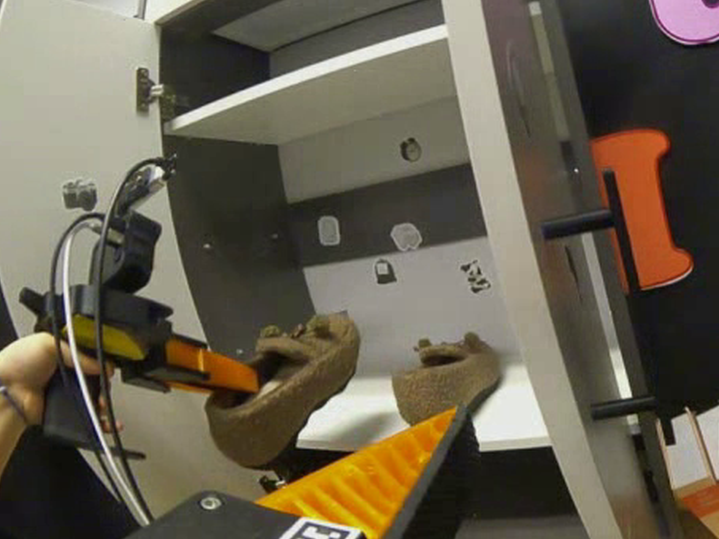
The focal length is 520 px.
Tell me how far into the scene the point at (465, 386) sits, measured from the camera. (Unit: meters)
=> roughly 0.555 m
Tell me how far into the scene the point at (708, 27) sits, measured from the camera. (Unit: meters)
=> roughly 0.627 m
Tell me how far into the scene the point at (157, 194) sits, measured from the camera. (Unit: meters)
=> roughly 0.605 m
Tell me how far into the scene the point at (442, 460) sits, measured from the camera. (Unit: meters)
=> roughly 0.130 m
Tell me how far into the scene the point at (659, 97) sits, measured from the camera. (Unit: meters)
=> roughly 0.699 m
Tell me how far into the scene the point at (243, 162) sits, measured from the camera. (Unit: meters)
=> roughly 0.785 m
